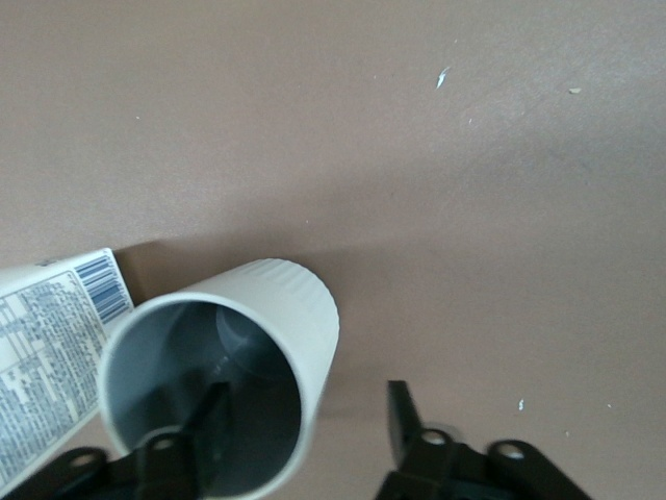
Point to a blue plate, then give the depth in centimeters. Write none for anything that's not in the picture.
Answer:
none
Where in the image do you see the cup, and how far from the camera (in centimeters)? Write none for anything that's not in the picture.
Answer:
(281,313), 15.9 centimeters
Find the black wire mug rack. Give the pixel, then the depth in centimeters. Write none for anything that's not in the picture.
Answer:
none
